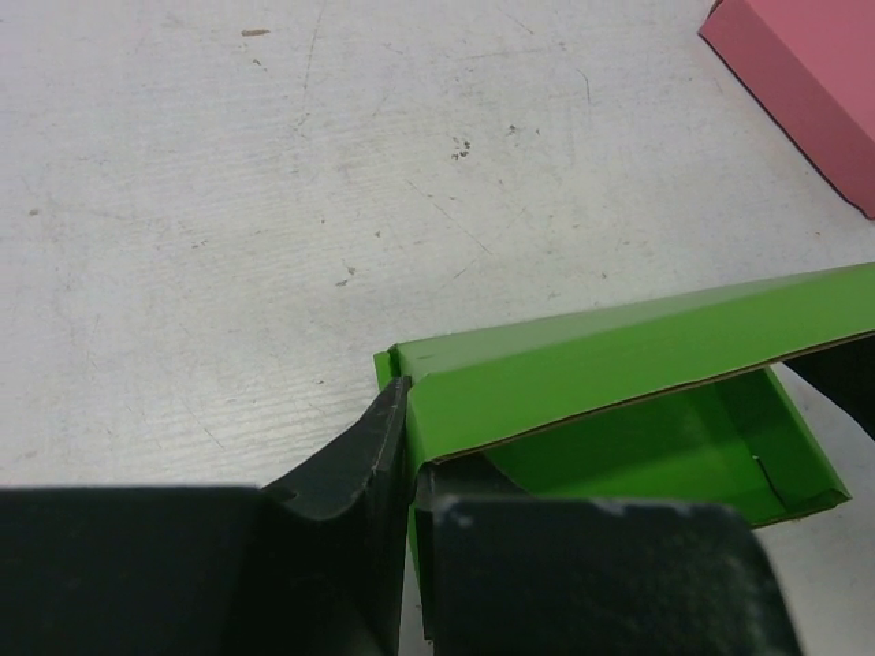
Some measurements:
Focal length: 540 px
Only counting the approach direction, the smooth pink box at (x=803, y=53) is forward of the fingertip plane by 17 cm.
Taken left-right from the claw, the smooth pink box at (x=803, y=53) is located 17 cm to the right.
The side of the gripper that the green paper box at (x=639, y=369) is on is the right.
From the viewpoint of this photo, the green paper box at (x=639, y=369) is 10 cm away.
